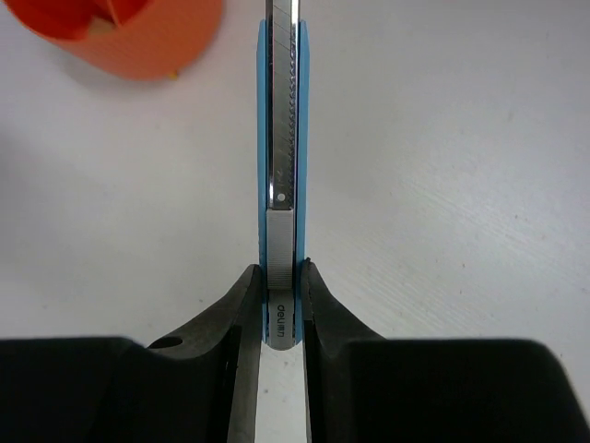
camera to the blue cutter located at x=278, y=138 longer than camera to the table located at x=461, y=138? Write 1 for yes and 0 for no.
0
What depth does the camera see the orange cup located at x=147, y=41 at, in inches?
Approximately 10.0 in.
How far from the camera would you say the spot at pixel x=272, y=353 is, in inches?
Approximately 12.6 in.
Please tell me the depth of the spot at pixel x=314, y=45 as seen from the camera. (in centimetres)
Approximately 31.4 cm.
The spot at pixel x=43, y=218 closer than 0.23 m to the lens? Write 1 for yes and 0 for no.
0
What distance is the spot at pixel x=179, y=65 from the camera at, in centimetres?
Approximately 29.8 cm.
